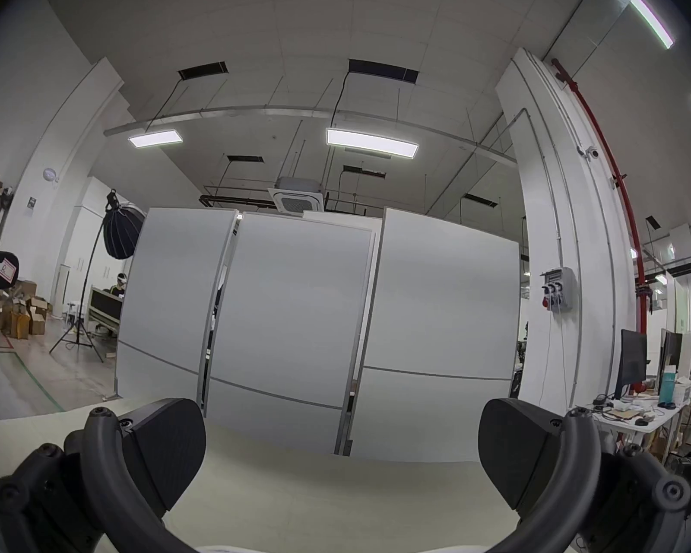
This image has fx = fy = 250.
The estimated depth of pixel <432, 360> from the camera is 150 cm.
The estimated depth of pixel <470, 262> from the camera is 167 cm.
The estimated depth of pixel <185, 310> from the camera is 153 cm.
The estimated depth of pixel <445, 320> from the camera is 157 cm.
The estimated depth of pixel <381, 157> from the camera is 608 cm.
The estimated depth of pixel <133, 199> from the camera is 527 cm.
